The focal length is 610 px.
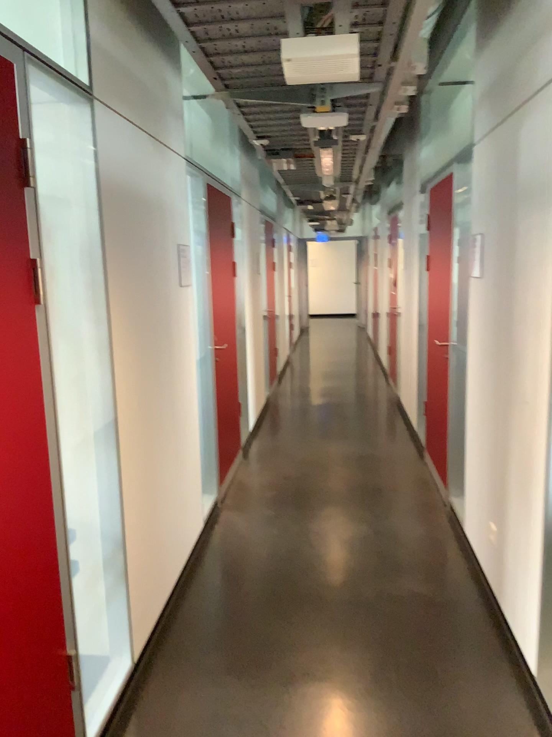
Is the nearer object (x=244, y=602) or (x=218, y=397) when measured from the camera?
(x=244, y=602)

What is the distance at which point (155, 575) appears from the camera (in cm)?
273

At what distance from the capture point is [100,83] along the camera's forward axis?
2.07m

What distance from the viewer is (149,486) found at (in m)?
2.66

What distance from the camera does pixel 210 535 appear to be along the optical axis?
366 cm

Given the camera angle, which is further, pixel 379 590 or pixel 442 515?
pixel 442 515

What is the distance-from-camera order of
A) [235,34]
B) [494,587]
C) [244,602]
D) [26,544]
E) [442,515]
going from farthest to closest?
[442,515]
[244,602]
[494,587]
[235,34]
[26,544]

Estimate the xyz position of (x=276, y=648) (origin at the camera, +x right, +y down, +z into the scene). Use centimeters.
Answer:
(0, 120, 257)

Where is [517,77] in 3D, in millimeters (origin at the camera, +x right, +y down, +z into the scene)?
(894, -1040, 2262)

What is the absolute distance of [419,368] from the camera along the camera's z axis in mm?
4734

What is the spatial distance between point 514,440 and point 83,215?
5.94 ft

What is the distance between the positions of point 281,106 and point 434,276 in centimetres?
165

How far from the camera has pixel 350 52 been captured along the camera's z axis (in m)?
2.09

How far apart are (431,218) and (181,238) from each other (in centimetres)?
186

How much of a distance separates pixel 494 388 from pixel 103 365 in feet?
5.36

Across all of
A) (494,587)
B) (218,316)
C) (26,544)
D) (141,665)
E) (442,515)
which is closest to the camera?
(26,544)

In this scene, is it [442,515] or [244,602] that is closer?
[244,602]

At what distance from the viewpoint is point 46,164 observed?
1722 mm

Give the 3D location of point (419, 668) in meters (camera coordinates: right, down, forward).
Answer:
(0.57, 1.21, 2.42)

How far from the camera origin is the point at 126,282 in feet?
7.64

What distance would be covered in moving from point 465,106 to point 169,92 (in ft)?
4.86

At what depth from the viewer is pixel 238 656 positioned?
2.52 m

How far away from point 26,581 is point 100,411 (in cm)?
68
